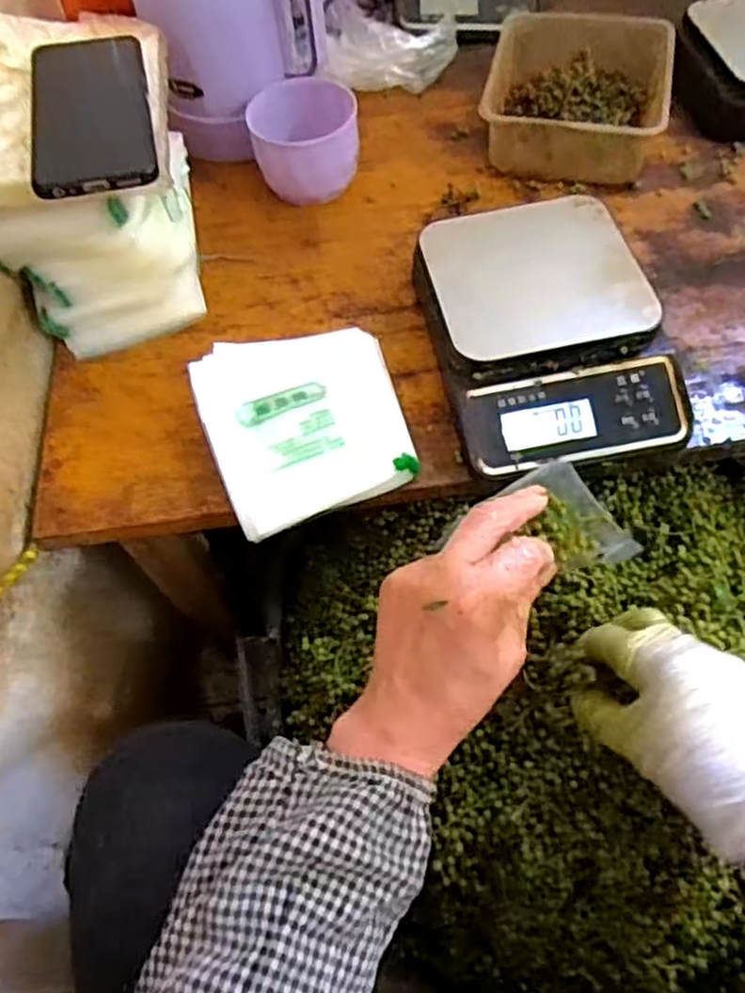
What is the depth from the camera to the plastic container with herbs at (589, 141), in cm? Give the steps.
Edge pixels: (478, 103), (670, 103)
Actual span parallel to the image plane ≈ 16.9 cm
Apparent span = 670 − 478 = 192 px
Focal length ≈ 730 px
Depth = focal length × actual span / apparent span = 730 × 16.9 / 192 = 64.3 cm
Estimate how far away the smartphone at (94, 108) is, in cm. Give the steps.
Edge pixels: (94, 39), (94, 194)
Actual span parallel to the image plane ≈ 10.4 cm
Apparent span = 194 − 39 = 155 px
Depth = focal length × actual span / apparent span = 730 × 10.4 / 155 = 49.0 cm
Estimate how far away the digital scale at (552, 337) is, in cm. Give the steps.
Edge pixels: (511, 206), (586, 462)
Actual span parallel to the image plane ≈ 19.0 cm
Apparent span = √((586 − 511)² + (462 − 206)²) = 267 px
Depth = focal length × actual span / apparent span = 730 × 19.0 / 267 = 51.9 cm
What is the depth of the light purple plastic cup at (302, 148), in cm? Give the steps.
Edge pixels: (302, 77), (302, 205)
Actual span parallel to the image plane ≈ 11.1 cm
Apparent span = 205 − 77 = 128 px
Depth = focal length × actual span / apparent span = 730 × 11.1 / 128 = 63.3 cm
